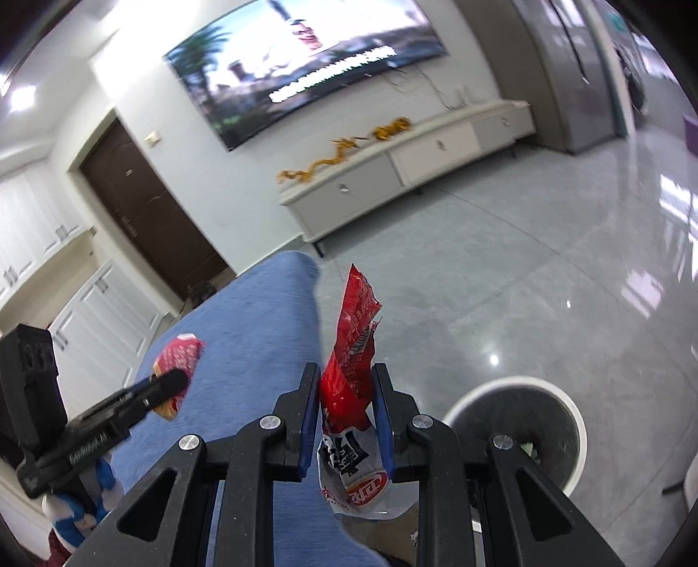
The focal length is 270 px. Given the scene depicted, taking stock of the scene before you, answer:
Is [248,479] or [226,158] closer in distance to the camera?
[248,479]

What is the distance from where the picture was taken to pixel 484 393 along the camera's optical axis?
1.225 feet

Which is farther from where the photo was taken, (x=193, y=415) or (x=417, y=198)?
(x=417, y=198)

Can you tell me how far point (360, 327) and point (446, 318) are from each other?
81.4 centimetres

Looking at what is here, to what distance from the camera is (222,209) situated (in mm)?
1524

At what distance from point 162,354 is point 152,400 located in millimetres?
41

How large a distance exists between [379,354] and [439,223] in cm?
77.3

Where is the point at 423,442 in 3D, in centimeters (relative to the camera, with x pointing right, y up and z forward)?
(2.4, -4.3, 7.2)

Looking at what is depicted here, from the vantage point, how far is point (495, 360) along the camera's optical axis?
2.159 ft

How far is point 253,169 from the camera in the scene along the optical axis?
142.3 centimetres

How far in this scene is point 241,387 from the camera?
0.334m

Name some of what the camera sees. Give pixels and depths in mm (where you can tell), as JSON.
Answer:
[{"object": "red snack bag", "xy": [353, 362], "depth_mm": 104}, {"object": "white trash bin", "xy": [567, 476]}]

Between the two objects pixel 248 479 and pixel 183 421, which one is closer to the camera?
pixel 248 479

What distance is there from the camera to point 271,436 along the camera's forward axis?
2.94 inches

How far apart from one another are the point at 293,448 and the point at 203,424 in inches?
12.96

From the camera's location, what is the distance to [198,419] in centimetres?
32.7

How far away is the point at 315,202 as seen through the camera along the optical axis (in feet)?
4.460

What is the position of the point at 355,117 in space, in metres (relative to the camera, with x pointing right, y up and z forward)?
(0.068, 1.120, 1.347)
